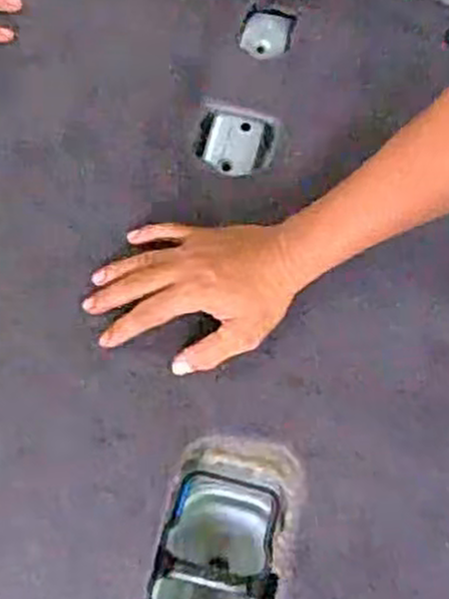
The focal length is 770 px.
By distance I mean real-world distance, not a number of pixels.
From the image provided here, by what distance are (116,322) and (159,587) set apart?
0.20 meters

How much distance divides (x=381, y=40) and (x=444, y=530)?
1.481 feet

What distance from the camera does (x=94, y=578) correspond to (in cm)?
58.0

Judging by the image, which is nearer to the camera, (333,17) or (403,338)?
(403,338)

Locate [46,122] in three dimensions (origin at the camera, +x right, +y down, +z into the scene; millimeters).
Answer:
(-152, -154, 675)

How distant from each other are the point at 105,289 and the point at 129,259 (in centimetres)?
3.0

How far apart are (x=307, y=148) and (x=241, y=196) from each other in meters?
0.08

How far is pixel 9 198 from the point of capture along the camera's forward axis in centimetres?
65.9

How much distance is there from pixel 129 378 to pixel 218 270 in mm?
109

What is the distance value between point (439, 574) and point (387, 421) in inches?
4.57

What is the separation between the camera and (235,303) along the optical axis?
0.59 m

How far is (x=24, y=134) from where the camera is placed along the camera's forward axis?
673mm

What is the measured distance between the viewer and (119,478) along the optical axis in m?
0.59

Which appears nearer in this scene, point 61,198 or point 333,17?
point 61,198

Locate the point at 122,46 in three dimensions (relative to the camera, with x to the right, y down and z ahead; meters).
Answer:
(-0.093, -0.235, 0.709)

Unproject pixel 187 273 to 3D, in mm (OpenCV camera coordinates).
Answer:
(-26, -21, 591)

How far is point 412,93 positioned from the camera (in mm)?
691

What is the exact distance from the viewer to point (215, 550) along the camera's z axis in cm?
64.3

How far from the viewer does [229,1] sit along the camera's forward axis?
0.76 meters

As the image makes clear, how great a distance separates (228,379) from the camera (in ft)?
1.99
